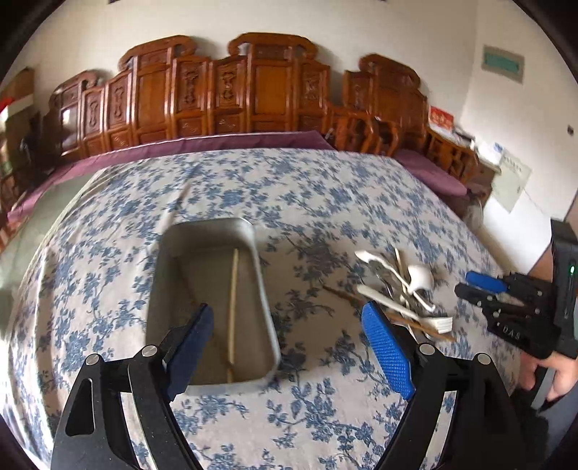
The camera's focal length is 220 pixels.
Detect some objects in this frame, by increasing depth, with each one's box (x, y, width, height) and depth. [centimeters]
white plastic fork: [356, 284, 97, 50]; 23.2 cm
wooden chopstick: [227, 248, 12, 135]; 23.7 cm
wooden chopstick: [322, 284, 134, 58]; 27.9 cm
gray metal tray: [146, 218, 134, 177]; 29.7 cm
white ladle: [355, 250, 81, 63]; 32.0 cm
purple seat cushion: [394, 149, 73, 47]; 96.7 cm
carved wooden armchair: [342, 54, 136, 130]; 111.0 cm

